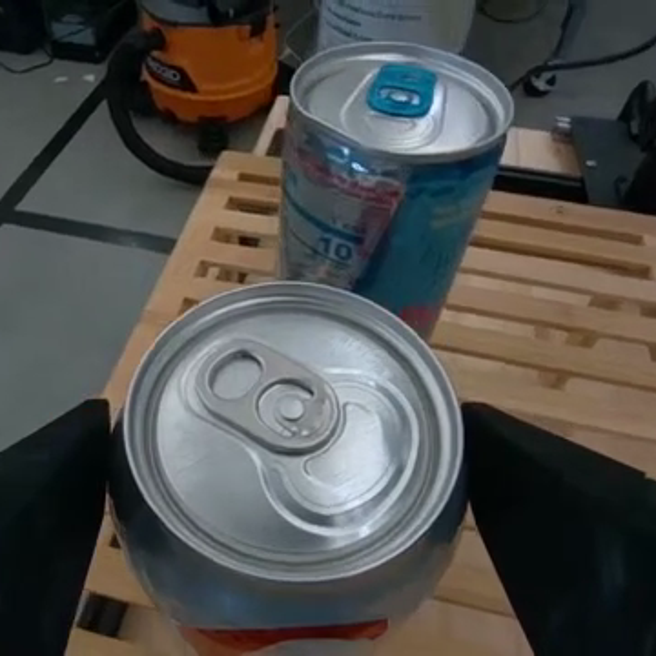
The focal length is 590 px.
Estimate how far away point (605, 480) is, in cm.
7.5
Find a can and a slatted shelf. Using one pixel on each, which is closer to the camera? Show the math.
Can: at (288, 456), depth ≈ 9.3 cm
Slatted shelf: at (589, 345), depth ≈ 26.4 cm
Depths: 9.3 < 26.4
Closer to the camera: can
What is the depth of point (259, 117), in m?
2.350
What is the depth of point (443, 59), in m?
0.148
